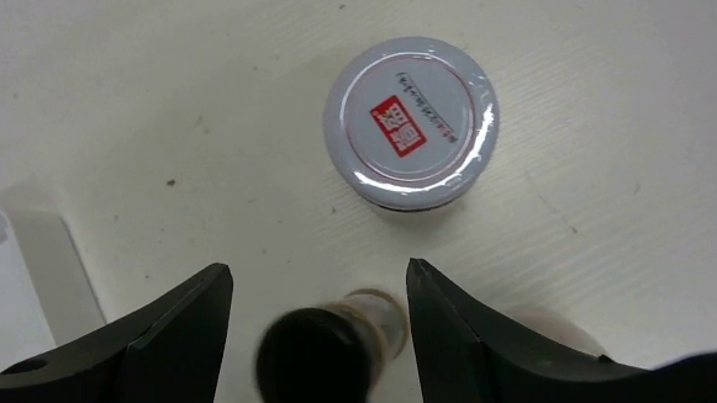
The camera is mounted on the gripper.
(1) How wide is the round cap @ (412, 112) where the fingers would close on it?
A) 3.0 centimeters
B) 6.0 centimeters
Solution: B
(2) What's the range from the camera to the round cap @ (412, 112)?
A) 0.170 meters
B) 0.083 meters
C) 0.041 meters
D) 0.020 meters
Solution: A
